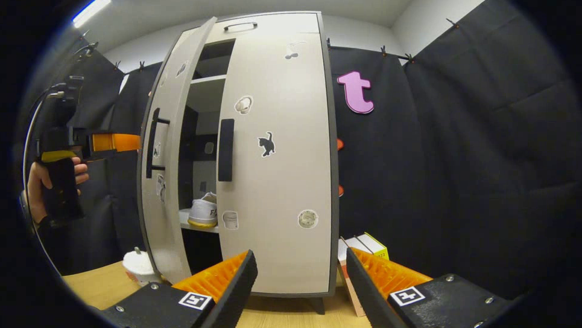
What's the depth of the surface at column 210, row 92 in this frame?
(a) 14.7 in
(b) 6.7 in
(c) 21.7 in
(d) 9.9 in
c
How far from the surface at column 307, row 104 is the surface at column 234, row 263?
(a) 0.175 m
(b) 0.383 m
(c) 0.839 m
b
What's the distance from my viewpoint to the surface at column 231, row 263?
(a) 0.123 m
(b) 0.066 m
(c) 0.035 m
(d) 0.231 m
a
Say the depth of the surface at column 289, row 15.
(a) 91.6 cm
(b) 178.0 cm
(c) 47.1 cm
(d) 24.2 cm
c
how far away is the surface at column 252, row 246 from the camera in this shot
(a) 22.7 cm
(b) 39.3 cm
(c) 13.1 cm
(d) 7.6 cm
b
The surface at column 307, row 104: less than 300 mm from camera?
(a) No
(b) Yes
a
